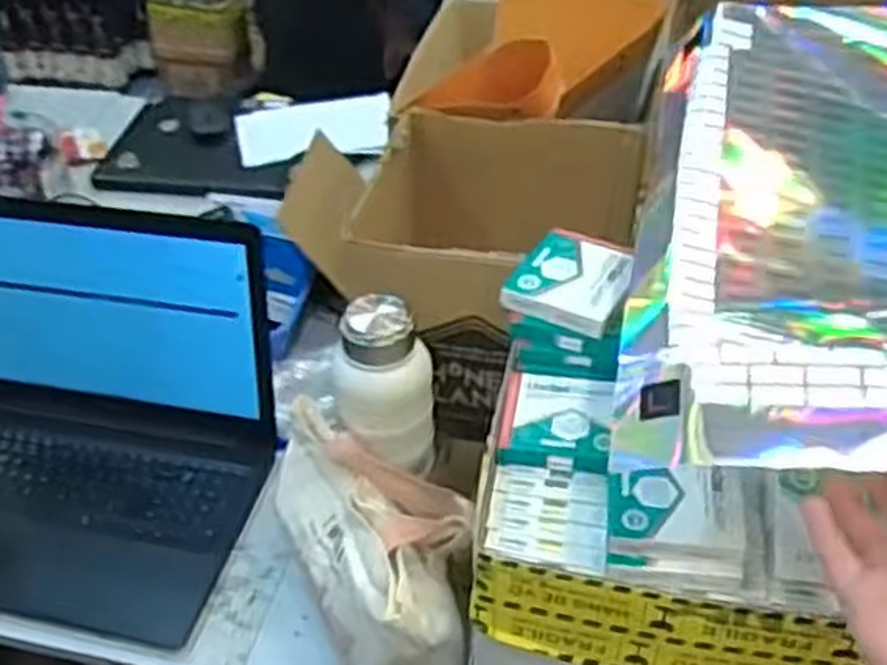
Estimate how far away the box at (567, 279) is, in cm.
73.3
